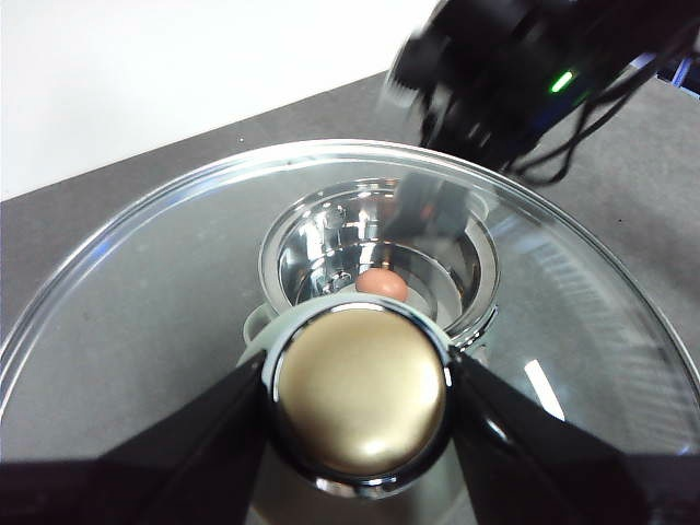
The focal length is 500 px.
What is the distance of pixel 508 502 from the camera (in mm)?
87

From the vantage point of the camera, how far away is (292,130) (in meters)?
0.859

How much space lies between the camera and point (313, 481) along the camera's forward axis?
0.100 meters

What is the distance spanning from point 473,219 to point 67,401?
49.5 cm

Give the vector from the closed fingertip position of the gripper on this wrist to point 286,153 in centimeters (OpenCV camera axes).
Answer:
(-3.3, -7.7, 9.5)

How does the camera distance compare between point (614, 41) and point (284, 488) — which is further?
point (614, 41)

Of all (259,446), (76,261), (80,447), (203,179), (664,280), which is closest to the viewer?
(259,446)

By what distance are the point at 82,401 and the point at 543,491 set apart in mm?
571

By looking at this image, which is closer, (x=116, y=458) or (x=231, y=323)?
(x=116, y=458)

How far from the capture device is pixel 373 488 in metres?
0.097

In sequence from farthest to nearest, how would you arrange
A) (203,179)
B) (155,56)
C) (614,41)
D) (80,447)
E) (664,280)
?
(155,56) > (664,280) > (80,447) > (614,41) > (203,179)

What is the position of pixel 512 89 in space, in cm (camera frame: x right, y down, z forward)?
(9.8, -11.1, 31.7)

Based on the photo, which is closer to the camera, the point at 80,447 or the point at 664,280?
the point at 80,447

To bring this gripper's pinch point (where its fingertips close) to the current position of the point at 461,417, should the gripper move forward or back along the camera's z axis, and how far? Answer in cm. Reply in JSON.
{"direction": "back", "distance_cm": 2.3}

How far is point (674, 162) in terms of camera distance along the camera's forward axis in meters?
0.781

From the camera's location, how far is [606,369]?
1.605ft

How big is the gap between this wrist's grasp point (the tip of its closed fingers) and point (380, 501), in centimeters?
3.7

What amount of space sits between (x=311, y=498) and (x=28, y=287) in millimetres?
656

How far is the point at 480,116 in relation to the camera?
34.0 cm

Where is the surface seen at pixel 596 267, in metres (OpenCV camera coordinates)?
(0.104, 0.002, 0.217)

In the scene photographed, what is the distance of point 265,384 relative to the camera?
11.3cm

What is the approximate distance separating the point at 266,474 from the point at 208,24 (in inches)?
30.18

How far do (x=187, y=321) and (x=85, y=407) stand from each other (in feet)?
0.451

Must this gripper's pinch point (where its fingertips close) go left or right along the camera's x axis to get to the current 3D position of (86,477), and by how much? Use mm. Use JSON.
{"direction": "left", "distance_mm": 30}

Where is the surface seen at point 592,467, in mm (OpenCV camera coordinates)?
(30, 26, 64)

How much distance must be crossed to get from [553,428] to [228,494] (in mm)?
61

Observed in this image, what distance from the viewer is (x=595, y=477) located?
6.2cm
